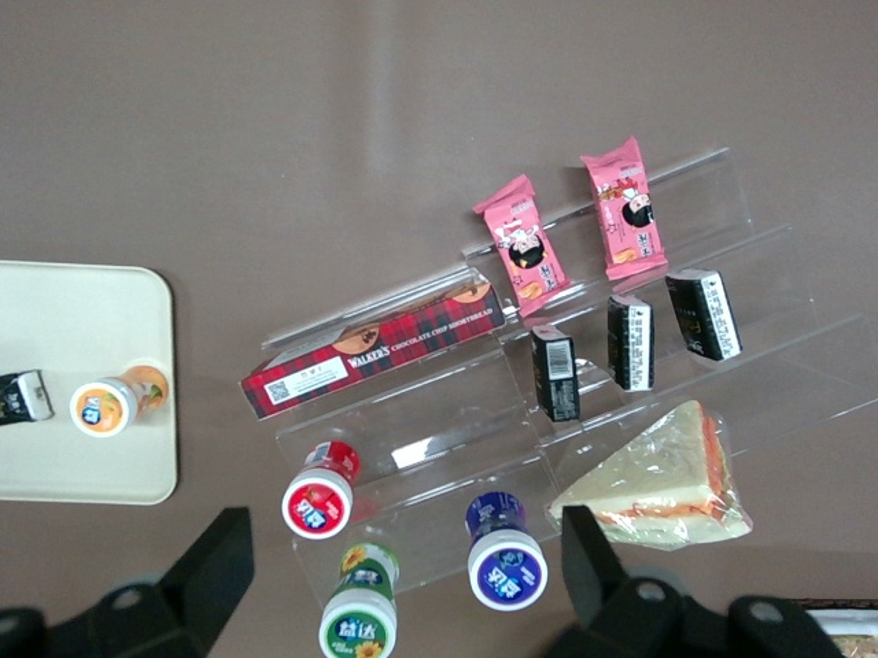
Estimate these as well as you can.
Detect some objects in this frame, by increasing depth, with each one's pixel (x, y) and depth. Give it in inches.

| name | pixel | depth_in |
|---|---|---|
| wrapped sandwich | [670, 487] | 14.3 |
| small black box | [630, 318] | 17.0 |
| small black box | [704, 313] | 17.1 |
| small black box | [554, 370] | 17.4 |
| red plaid cookie box | [292, 377] | 18.3 |
| pink snack packet | [620, 189] | 19.3 |
| pink snack packet | [535, 273] | 19.7 |
| white tray | [74, 324] | 22.2 |
| clear acrylic display stand | [442, 431] | 22.8 |

